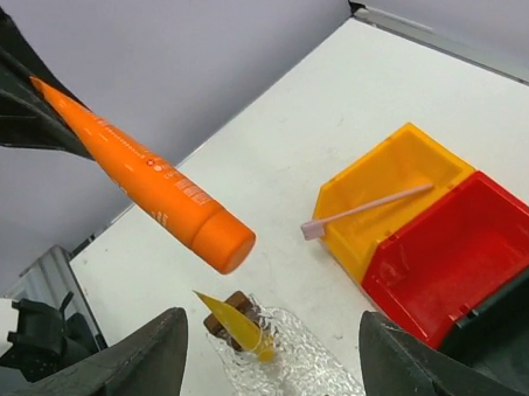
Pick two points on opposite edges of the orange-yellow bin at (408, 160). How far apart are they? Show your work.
Physical size ≈ 18.0 cm
Opposite edges: (328, 246), (435, 142)
Size in pixels = √((435 − 328)² + (246 − 142)²) = 149 px
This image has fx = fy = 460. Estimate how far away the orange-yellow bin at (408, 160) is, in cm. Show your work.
Distance from the camera = focal length × physical size / size in pixels = 460 × 18.0 / 149 = 55.6 cm
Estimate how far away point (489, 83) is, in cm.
66.3
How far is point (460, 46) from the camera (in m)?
0.730
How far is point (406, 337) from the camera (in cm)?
11.7
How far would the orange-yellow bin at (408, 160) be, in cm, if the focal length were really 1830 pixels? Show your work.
Distance from the camera = focal length × physical size / size in pixels = 1830 × 18.0 / 149 = 221.1 cm
